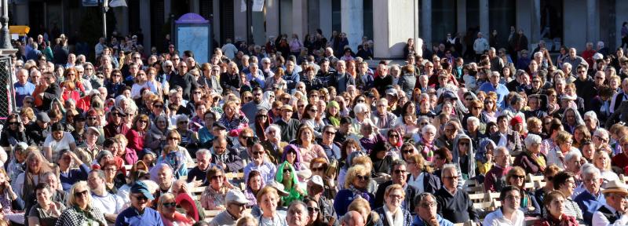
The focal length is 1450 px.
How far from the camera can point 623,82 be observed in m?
23.2

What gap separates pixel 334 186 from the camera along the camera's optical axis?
15.4 meters

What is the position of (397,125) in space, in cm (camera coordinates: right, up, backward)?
(113, -18, -1967)

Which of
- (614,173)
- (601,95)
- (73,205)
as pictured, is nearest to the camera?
(73,205)

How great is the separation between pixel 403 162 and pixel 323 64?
1213cm

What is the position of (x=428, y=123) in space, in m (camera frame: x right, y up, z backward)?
(1.50, -0.14, -19.03)

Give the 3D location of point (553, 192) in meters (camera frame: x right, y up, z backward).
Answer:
(2.24, -0.75, -13.60)

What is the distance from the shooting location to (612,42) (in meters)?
47.1

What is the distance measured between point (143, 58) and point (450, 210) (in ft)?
84.5

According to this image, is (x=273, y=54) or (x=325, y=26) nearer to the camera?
(x=273, y=54)

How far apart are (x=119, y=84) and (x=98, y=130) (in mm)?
5688

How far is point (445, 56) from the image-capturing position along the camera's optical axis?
35781mm

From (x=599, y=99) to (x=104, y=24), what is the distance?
19.1 metres

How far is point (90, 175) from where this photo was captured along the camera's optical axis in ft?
45.6

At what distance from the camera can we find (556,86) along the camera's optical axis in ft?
77.4

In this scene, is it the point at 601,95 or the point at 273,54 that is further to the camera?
the point at 273,54

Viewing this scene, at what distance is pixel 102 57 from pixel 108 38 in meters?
26.6

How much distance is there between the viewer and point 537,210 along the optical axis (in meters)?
14.7

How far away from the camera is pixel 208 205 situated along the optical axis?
1424 cm

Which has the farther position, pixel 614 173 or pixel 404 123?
pixel 404 123

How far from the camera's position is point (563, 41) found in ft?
160

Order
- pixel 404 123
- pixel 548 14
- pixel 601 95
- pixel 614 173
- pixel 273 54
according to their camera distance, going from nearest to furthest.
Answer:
pixel 614 173
pixel 404 123
pixel 601 95
pixel 273 54
pixel 548 14

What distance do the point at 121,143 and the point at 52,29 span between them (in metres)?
41.0
